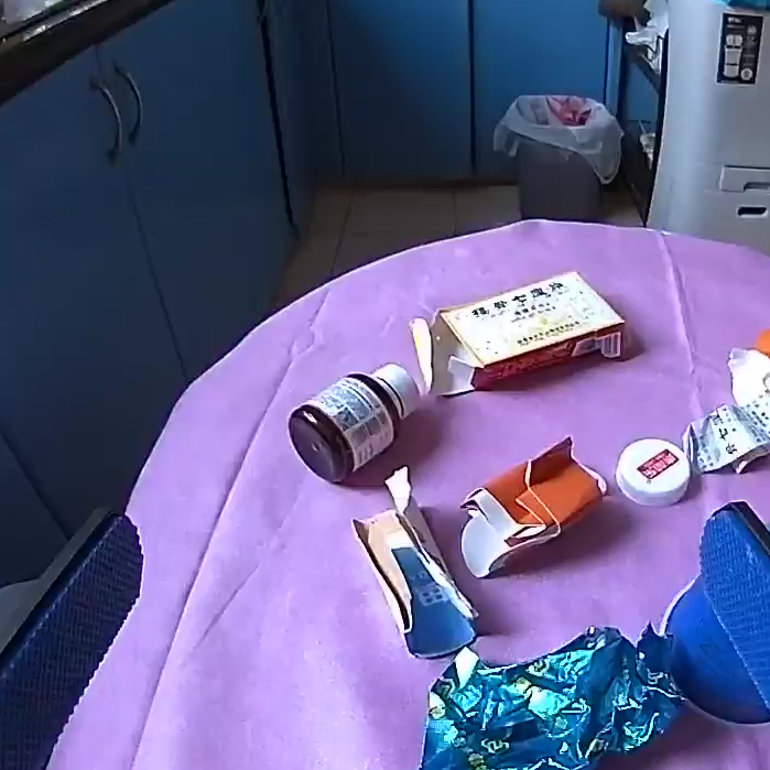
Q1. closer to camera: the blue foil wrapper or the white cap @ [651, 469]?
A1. Looks like the blue foil wrapper.

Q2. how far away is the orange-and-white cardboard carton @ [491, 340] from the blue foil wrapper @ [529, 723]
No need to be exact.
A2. Around 23cm, point to point.

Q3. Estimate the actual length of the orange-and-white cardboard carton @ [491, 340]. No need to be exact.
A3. It comes to about 13cm.

